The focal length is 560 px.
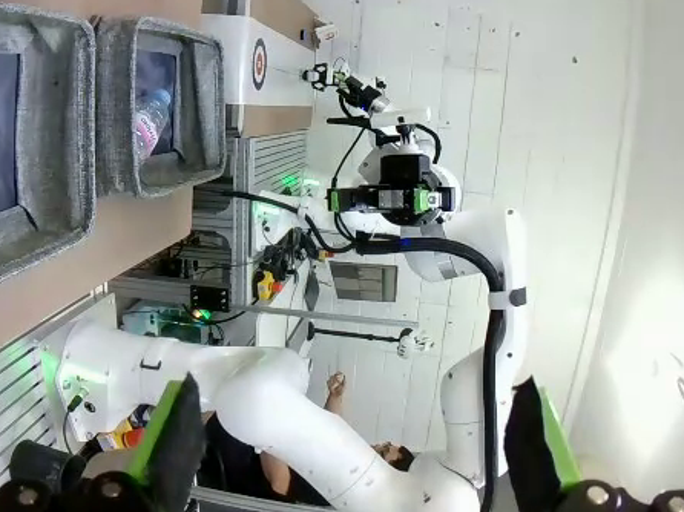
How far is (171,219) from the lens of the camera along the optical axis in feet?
2.962

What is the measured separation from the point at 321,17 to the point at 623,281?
2.404 metres

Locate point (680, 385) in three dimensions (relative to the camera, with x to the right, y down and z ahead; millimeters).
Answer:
(1559, 594, 2194)

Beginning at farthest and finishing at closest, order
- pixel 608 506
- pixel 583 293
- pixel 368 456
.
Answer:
pixel 583 293 → pixel 368 456 → pixel 608 506

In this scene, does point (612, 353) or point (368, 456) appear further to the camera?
point (612, 353)

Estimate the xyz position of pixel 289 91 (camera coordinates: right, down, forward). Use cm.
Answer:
(-22.5, -70.7, 231.4)

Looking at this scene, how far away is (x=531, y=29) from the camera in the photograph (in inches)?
118.95

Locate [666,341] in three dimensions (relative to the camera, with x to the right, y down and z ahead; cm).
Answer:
(158.7, 41.4, 239.0)

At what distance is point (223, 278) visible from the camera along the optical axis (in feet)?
6.487

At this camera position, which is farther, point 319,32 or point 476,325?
point 476,325

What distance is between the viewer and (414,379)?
353.0cm

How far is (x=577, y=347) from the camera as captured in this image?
10.988ft

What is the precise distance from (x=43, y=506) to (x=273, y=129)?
2.086 m

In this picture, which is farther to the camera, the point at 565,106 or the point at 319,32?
the point at 565,106

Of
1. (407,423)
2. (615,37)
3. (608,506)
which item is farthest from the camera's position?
(407,423)

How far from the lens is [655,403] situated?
93.82 inches

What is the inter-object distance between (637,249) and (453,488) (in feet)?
8.541

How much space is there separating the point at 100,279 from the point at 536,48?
120.17 inches

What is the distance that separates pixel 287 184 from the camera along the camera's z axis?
95.36 inches

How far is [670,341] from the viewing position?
234.7 cm

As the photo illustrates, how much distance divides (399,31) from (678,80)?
1.641m

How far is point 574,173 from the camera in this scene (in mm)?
3151

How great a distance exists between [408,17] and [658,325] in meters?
2.239
